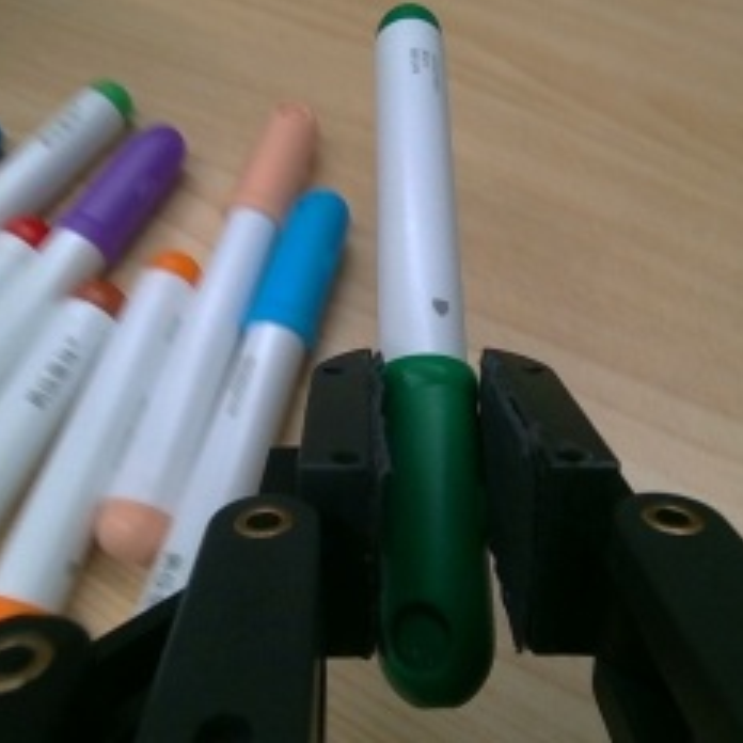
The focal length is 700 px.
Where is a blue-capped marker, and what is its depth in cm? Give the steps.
Pixel: (283, 309)
Edges: (221, 393), (284, 417)
Span in the image = √((284 − 221)² + (417 − 393)²) = 67 px
Physical span ≈ 1.5 cm
Distance from the camera = focal length × physical span / span in the image = 700 × 1.5 / 67 = 15.7 cm
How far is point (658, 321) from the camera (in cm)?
17.9
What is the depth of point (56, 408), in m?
0.152
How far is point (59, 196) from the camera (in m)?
0.200
